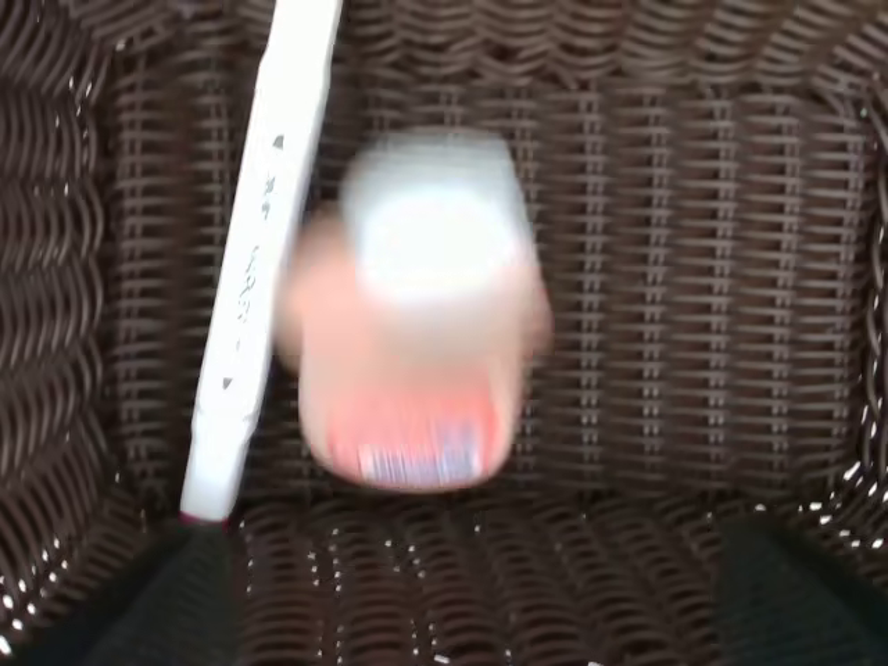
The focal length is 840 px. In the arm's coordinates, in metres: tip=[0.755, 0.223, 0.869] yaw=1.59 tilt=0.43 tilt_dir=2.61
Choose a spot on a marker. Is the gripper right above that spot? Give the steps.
Marker: pixel (262, 264)
Where the gripper would land: (372, 436)
Gap right in the image ≈ -0.028 m
Gap up in the image ≈ 0.046 m
Image right, in the arm's axes = (cos(yaw), sin(yaw)) = (cos(1.59), sin(1.59)) = (-0.019, 1.000)
Image up, in the arm's axes = (-sin(yaw), cos(yaw)) = (-1.000, -0.019)
Move = gap right × image right + gap up × image up = -0.028 × (-0.019, 1.000) + 0.046 × (-1.000, -0.019) = (-0.045, -0.029) m
Target = tip + move = (0.755, 0.223) + (-0.045, -0.029) = (0.710, 0.194) m
Distance to move = √((-0.045)² + (-0.029)²) = 0.054 m
Lined up (within 0.02 m)? 0.054 ≥ 0.02, so no
